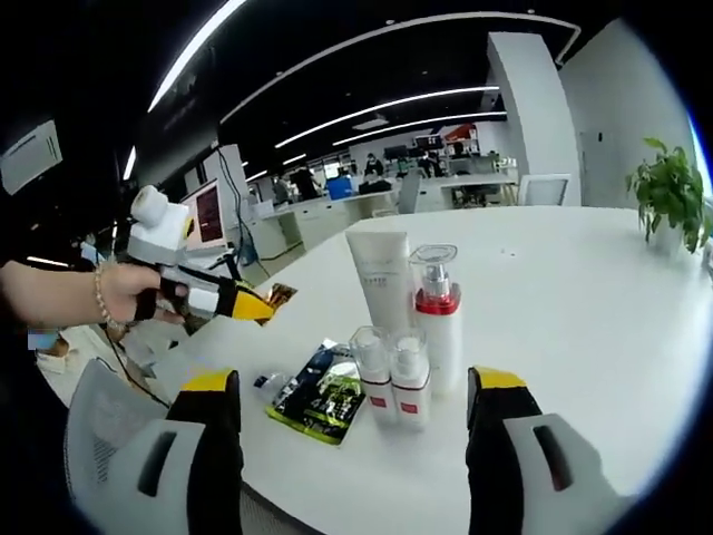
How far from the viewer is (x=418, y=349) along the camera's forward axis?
6.33 inches

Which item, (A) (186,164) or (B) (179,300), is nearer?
(B) (179,300)

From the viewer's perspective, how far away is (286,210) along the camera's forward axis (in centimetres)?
339.7

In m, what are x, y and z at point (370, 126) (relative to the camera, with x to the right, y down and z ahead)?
(0.425, -3.505, 5.049)

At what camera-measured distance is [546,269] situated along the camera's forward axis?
381 mm

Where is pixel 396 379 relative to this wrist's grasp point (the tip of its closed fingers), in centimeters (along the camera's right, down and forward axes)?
(2.3, 3.3, 4.4)

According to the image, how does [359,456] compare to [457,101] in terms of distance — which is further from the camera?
[457,101]

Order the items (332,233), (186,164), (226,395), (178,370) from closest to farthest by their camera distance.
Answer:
1. (226,395)
2. (178,370)
3. (186,164)
4. (332,233)

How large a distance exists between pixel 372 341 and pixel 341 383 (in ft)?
0.485

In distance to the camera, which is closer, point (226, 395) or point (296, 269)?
point (226, 395)

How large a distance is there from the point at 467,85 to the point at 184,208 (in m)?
5.336

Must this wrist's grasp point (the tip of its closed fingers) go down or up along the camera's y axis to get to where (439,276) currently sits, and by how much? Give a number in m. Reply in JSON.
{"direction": "up", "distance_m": 0.049}

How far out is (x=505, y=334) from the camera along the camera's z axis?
0.278m

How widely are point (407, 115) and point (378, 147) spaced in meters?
1.131

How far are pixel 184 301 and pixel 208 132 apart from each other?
1.752 ft

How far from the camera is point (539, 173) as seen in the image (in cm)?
185.6

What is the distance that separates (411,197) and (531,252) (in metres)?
1.730

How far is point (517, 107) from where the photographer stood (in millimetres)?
1640

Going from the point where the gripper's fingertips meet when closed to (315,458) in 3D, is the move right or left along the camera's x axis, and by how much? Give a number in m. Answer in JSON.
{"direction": "left", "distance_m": 0.051}

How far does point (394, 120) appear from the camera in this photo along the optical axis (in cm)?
486.9

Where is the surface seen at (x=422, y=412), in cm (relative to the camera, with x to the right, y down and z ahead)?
(6.3, 13.0, 17.8)

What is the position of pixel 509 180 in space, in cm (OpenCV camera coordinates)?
(170.6, -96.7, 202.5)

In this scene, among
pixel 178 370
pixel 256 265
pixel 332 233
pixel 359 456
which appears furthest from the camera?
pixel 256 265

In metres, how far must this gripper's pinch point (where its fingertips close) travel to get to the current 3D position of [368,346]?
0.045

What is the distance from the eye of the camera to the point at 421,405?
0.173 metres

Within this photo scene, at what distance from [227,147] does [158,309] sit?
16.357 feet

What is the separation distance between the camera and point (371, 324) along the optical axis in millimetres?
397
